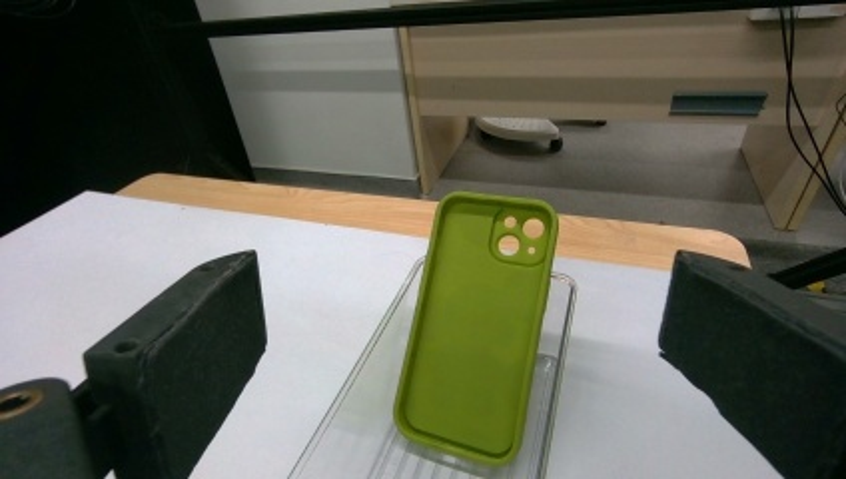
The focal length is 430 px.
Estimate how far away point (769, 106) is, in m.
1.131
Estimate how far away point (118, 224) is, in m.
0.527
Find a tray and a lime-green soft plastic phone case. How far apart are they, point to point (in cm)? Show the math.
Tray: at (356, 448), depth: about 26.2 cm
Lime-green soft plastic phone case: at (467, 366), depth: about 25.7 cm
Gap across the image: about 8.5 cm
Depth gap = 26.2 - 25.7 = 0.5 cm
Distance = sqrt(gap across the image^2 + depth gap^2) = sqrt(8.5^2 + 0.5^2) = 8.5 cm
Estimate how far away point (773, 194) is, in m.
1.382
